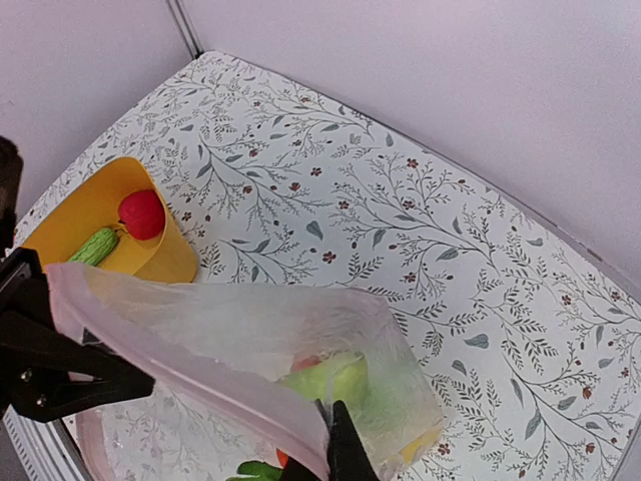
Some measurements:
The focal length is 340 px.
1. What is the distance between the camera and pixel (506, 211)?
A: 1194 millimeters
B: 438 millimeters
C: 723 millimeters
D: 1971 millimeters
B
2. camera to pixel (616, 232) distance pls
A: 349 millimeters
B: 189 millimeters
A
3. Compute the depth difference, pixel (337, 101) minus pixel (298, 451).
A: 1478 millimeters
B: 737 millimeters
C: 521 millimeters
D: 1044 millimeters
C
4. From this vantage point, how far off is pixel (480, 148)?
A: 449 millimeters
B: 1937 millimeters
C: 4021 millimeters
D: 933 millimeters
A
